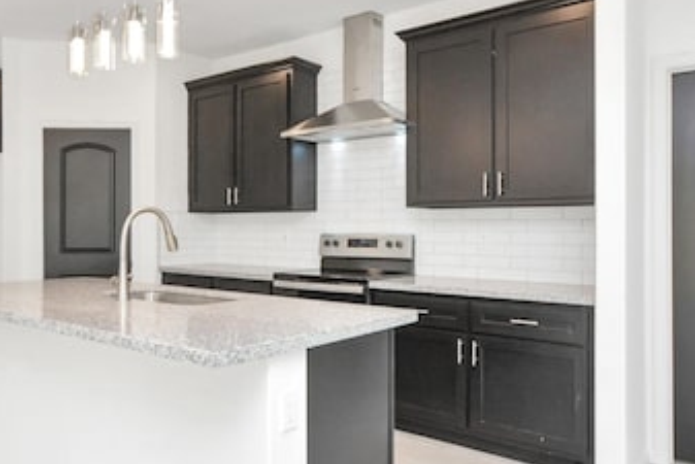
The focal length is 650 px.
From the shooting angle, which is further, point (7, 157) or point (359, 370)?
point (7, 157)

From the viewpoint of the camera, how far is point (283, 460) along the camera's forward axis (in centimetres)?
191

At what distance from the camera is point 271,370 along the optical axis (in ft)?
6.06

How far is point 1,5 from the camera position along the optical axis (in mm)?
3981

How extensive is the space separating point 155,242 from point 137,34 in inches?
123

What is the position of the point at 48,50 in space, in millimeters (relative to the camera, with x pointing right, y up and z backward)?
(-2410, 1462, -4887)

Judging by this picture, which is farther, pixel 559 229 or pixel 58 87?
pixel 58 87

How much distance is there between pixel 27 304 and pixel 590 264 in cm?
302

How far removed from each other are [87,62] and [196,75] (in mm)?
3085

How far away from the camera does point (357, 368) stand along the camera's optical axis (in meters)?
2.36

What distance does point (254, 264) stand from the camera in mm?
5362

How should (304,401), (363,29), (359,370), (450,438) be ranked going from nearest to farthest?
(304,401) → (359,370) → (450,438) → (363,29)

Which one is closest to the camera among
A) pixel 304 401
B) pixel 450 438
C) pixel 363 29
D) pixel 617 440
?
pixel 304 401

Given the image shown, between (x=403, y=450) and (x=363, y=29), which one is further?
(x=363, y=29)

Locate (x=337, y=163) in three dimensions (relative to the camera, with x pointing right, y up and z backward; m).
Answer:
(-0.10, 0.51, -4.89)

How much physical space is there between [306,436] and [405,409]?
192 cm

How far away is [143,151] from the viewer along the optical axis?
514cm

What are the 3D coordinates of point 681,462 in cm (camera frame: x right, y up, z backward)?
(163, -115, -356)

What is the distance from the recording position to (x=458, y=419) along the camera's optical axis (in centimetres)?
366

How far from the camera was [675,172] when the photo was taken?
3.53m

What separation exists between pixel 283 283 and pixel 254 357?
278cm

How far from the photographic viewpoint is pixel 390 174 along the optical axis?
15.2 feet

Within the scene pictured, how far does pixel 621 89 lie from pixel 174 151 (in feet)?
11.5
